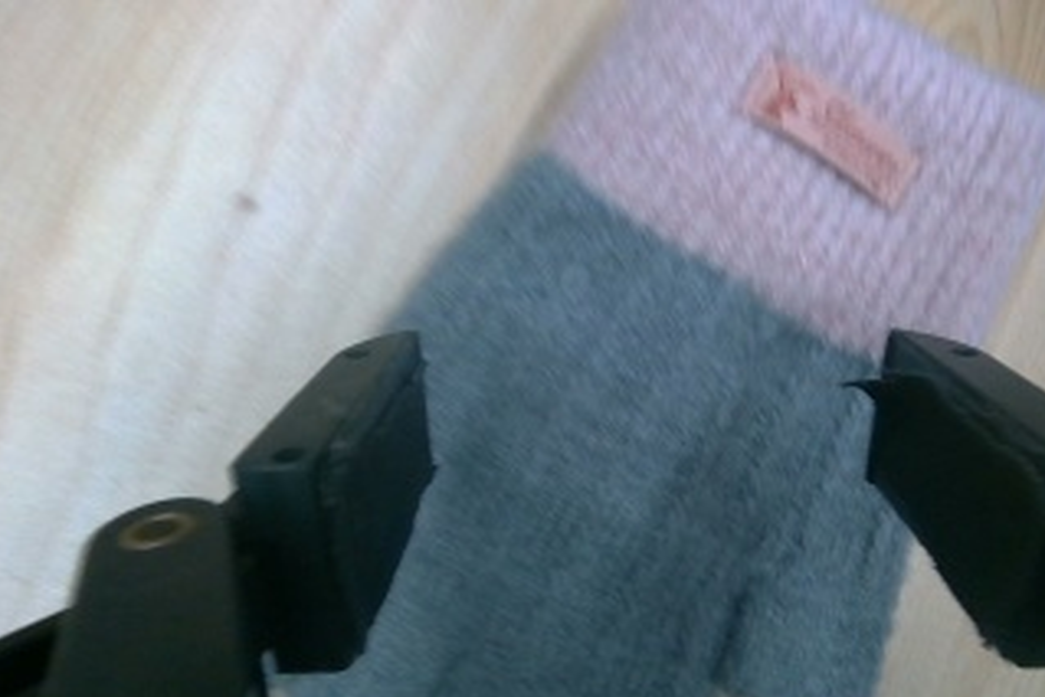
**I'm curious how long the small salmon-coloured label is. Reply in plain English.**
At its longest, the small salmon-coloured label measures roughly 1.6 inches.

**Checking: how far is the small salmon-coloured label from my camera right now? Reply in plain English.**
The z-distance from the camera to the small salmon-coloured label is 6.1 inches.

